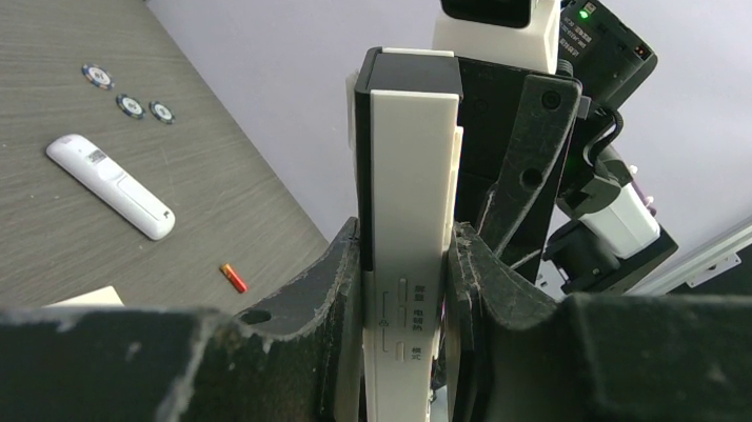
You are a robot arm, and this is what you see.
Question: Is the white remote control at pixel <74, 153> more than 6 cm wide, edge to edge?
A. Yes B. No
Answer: B.

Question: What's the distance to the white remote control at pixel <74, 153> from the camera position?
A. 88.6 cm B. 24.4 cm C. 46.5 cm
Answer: C.

